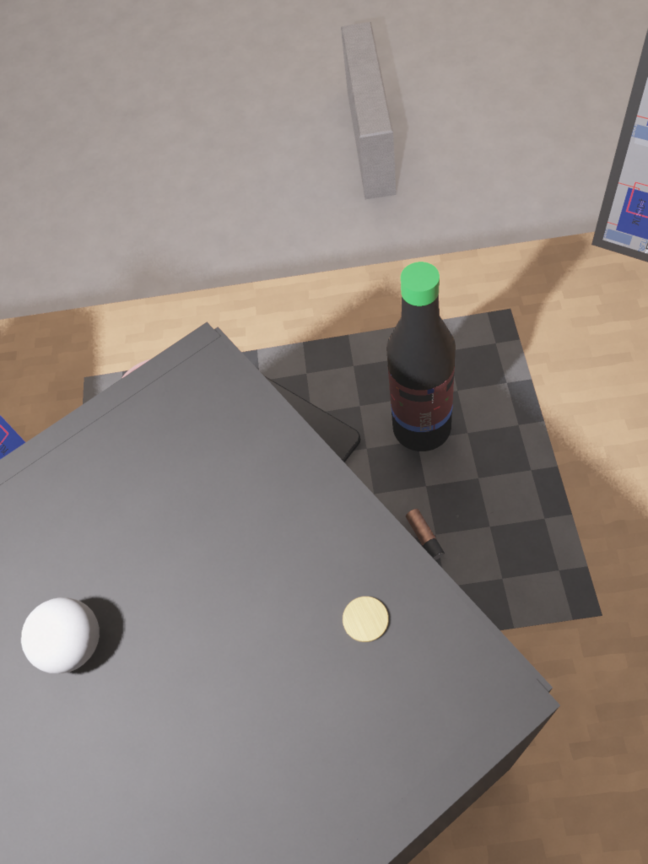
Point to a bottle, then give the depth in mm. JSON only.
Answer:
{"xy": [421, 363], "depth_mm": 655}

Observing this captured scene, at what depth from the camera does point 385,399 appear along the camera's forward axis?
818 millimetres

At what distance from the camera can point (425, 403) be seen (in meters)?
0.703

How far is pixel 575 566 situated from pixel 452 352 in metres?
0.229

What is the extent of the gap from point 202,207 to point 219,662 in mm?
1992

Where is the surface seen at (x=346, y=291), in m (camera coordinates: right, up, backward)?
(0.026, 0.162, -0.896)

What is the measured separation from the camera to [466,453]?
0.776 m

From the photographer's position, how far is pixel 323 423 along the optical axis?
0.802 metres

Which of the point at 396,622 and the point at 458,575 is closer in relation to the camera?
the point at 396,622

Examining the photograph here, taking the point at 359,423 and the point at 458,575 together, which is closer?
the point at 458,575

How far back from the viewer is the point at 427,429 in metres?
0.744

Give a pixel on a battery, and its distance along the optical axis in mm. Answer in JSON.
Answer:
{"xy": [424, 534], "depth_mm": 723}

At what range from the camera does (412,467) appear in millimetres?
775

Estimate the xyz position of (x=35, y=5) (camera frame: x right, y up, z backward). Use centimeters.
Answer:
(-106.6, 157.3, -286.0)

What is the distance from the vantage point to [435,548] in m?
0.715

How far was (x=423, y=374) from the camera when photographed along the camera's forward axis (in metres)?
0.662

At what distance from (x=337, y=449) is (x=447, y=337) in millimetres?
186

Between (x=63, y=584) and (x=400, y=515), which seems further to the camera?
(x=400, y=515)

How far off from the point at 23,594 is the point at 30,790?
108 mm
